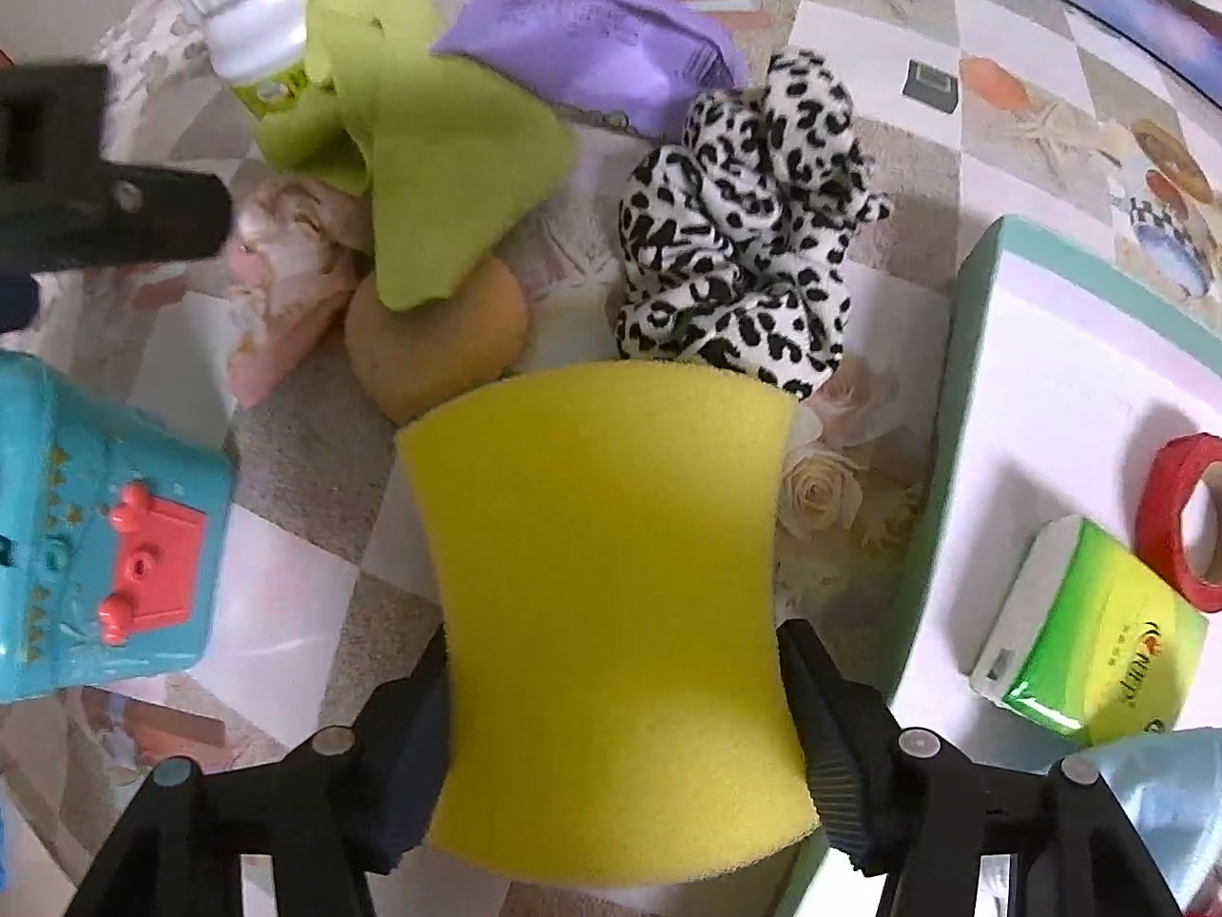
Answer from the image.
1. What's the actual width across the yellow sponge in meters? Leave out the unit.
0.055
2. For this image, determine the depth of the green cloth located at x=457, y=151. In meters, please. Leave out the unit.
0.126
